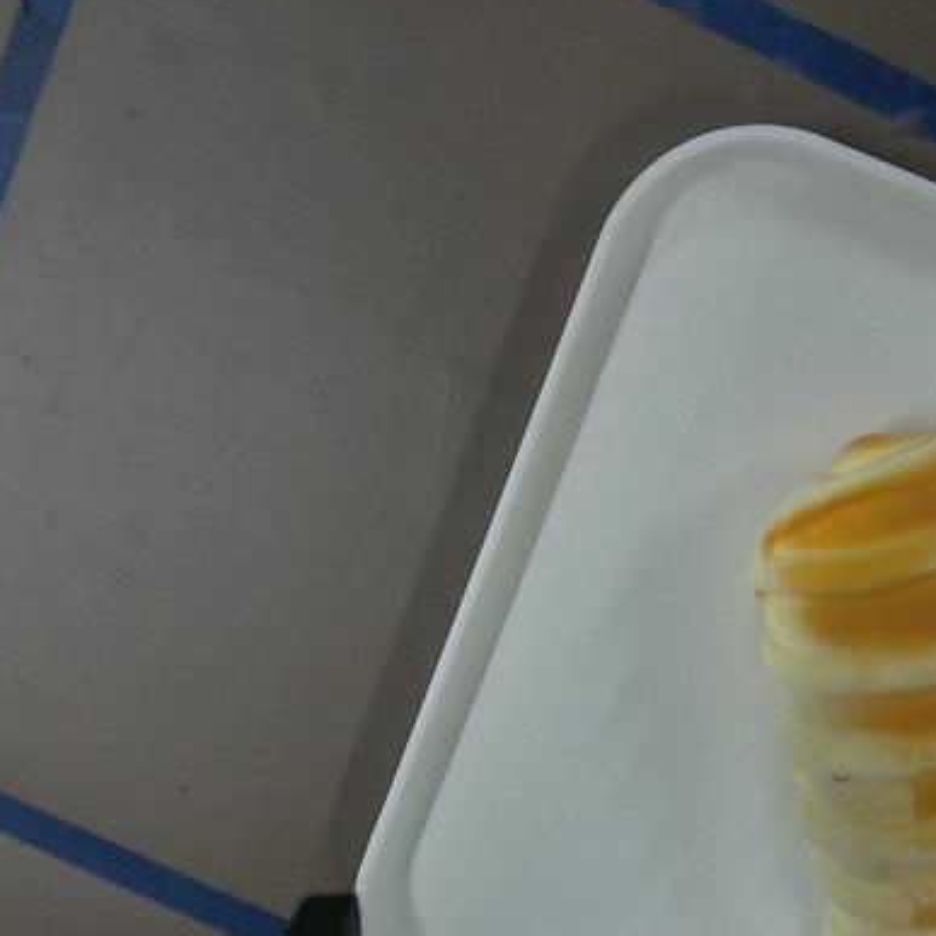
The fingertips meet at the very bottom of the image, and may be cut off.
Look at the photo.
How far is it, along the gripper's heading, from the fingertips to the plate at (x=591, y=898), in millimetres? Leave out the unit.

106

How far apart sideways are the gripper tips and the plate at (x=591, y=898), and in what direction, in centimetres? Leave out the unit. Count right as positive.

-1.5

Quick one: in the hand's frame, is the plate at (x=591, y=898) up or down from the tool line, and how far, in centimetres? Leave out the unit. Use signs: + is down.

4.8

